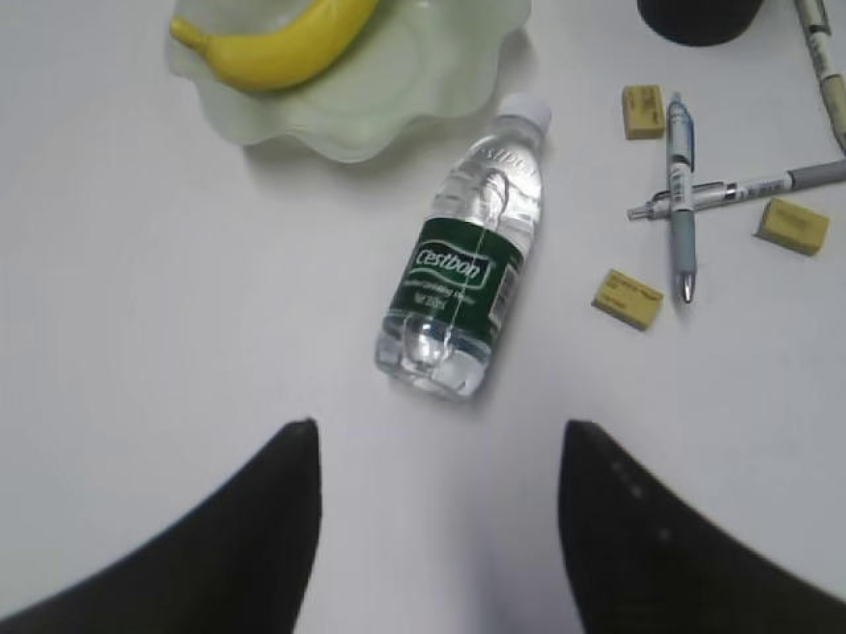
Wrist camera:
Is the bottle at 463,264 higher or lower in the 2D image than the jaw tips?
higher
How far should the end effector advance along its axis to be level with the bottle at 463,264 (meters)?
0.208
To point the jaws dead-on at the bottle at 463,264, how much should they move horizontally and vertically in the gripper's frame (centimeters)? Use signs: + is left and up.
-1.6, -2.7
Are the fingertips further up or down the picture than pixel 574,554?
up
